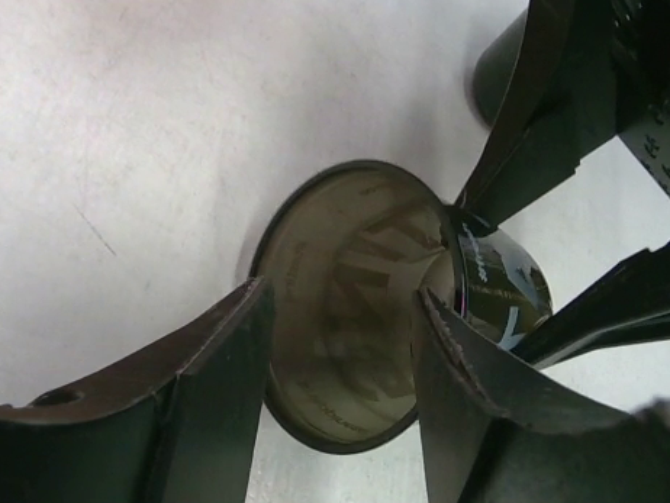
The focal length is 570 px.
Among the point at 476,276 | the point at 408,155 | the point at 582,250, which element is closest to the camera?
the point at 476,276

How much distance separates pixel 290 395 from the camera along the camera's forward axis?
189 millimetres

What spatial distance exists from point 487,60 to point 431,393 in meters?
0.257

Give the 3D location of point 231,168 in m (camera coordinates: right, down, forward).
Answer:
(-0.043, -0.034, 0.236)

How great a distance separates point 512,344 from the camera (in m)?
0.182

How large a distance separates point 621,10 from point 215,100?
0.519ft

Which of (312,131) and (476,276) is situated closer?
(476,276)

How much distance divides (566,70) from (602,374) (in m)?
0.215

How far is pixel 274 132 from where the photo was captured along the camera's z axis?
0.252 metres

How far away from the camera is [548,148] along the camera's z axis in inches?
7.52

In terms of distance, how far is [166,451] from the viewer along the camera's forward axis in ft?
0.241

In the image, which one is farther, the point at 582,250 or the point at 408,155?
the point at 582,250

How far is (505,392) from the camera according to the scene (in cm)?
7.9

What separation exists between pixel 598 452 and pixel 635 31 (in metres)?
0.154

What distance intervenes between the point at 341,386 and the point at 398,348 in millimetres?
22

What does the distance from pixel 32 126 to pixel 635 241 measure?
1.170 feet

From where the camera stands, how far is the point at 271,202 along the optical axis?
0.242m

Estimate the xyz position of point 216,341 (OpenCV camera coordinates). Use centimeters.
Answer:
(-2.0, 1.6, 10.1)

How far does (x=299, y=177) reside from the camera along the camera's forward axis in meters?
0.252

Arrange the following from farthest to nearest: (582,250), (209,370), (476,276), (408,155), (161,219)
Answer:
(582,250) → (408,155) → (161,219) → (476,276) → (209,370)

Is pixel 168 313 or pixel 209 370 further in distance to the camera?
pixel 168 313

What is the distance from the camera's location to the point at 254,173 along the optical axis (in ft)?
0.790

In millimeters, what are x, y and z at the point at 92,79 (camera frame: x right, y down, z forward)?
(-92, -66, 217)
